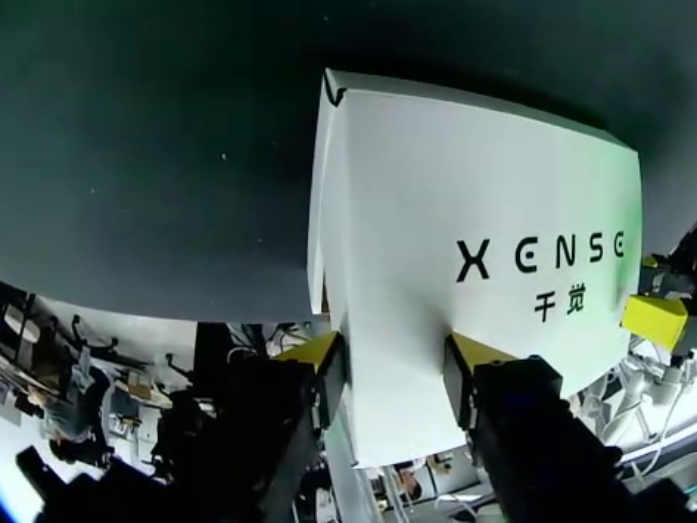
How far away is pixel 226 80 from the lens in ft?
0.392

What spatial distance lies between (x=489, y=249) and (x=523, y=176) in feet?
0.109

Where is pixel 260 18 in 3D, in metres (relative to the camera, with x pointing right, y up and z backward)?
(-0.043, 0.100, -0.099)

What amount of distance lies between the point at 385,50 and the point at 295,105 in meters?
0.050

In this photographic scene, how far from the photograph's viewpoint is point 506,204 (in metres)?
0.102

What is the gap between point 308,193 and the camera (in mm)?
178

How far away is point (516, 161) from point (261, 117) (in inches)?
4.67

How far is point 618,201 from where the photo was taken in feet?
0.409

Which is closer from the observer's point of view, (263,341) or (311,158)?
(311,158)

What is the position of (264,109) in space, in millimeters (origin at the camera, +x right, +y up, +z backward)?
(-43, 71, -134)

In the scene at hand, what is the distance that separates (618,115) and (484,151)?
166 mm

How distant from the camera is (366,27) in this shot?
0.108 meters

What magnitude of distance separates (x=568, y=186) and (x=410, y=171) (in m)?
0.085

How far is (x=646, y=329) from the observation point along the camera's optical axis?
0.105 meters

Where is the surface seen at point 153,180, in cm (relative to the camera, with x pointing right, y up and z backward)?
(-11.8, 4.3, -15.5)

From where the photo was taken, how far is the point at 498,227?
103 millimetres

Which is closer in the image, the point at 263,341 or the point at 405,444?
the point at 405,444

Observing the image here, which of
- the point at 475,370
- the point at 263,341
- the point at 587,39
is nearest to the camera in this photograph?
the point at 475,370

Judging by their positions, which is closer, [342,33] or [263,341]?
[342,33]

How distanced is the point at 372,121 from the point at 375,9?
6.5 centimetres

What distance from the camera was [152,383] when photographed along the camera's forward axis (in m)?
2.592

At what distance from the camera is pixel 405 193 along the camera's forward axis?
0.308ft

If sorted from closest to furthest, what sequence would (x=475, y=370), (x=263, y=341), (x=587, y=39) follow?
(x=475, y=370) → (x=587, y=39) → (x=263, y=341)
